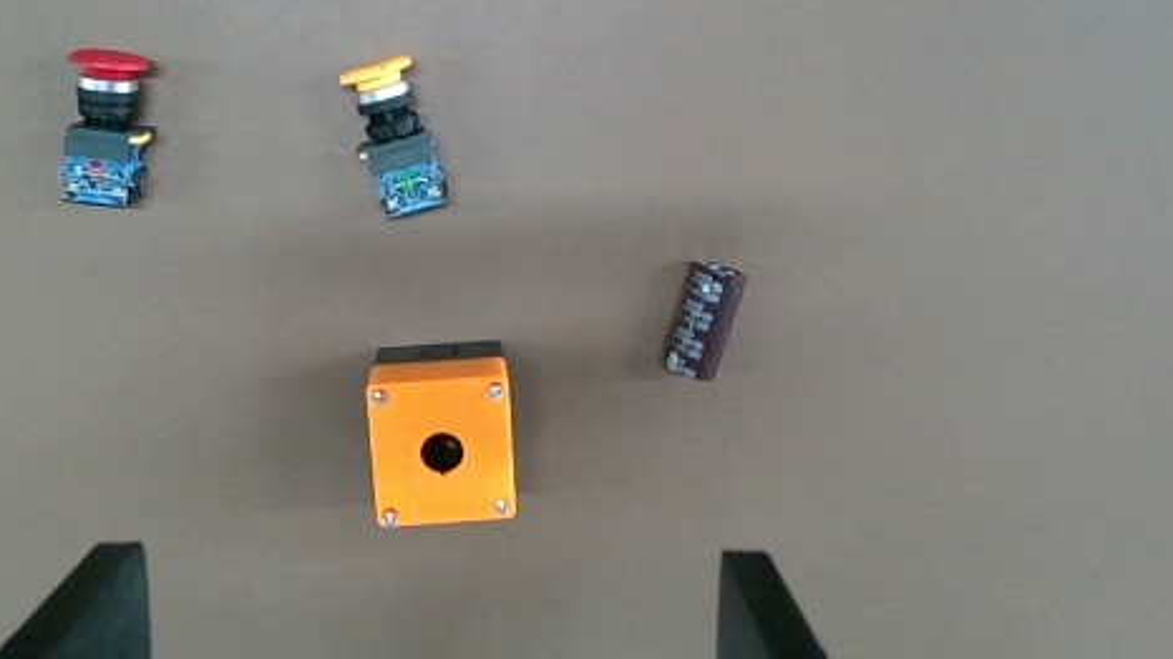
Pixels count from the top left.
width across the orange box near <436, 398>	7.1 cm
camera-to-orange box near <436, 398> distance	49.5 cm
